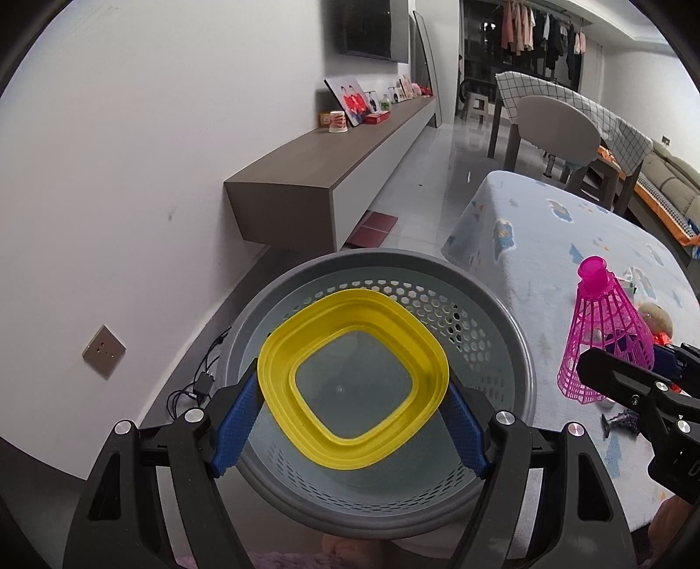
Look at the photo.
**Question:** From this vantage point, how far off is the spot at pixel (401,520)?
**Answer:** 0.117 m

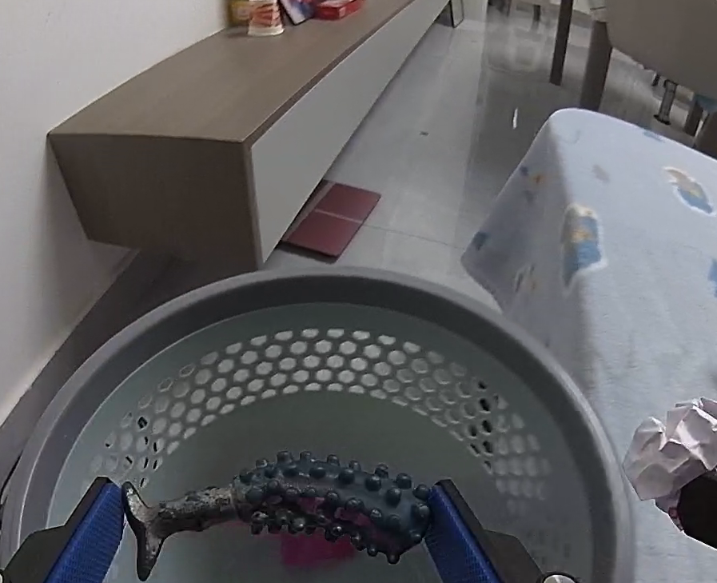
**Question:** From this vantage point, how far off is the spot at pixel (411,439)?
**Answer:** 0.306 m

